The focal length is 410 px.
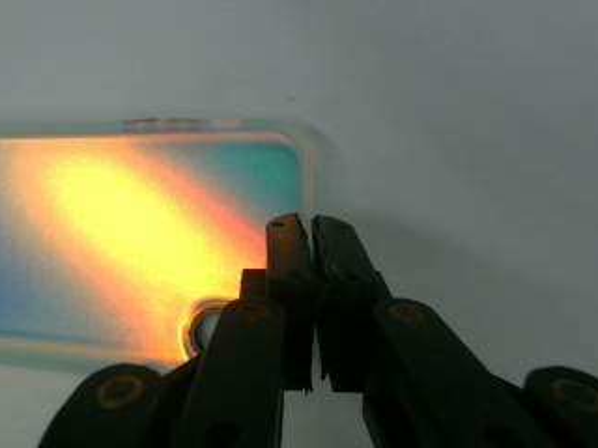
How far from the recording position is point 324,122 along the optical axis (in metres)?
0.11

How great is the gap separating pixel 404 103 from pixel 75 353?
12.4 cm

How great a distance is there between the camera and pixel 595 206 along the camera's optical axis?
0.11 meters

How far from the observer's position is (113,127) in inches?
4.72

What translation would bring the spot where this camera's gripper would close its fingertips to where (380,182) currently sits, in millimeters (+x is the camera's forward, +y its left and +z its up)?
(0, -21, 18)

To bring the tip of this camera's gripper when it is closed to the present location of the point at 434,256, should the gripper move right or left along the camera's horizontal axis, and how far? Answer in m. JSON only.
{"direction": "right", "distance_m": 0.035}

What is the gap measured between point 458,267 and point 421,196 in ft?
0.07

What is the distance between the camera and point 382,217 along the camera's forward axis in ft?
0.37

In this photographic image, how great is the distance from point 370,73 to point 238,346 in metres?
0.08

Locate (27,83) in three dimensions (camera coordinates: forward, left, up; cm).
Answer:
(12.2, 8.6, 4.5)

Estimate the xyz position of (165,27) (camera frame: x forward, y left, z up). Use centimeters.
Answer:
(11.8, 4.0, 5.9)

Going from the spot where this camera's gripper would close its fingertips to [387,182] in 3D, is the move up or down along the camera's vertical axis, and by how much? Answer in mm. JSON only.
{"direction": "up", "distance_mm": 18}

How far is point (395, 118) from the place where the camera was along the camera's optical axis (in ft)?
0.37

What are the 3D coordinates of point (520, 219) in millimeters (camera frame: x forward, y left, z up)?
(110, -58, 1)

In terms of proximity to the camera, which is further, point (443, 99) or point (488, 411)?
point (443, 99)

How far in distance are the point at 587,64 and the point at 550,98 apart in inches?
0.46

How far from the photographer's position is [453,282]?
0.11 metres

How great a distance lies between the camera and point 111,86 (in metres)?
0.12

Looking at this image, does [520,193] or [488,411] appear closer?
[488,411]

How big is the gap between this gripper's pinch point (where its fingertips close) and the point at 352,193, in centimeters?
2.0

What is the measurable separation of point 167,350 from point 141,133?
2.53 inches

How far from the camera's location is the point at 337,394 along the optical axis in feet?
0.37

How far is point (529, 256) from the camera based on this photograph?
11.0 cm

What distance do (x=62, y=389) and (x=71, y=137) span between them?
0.08 metres
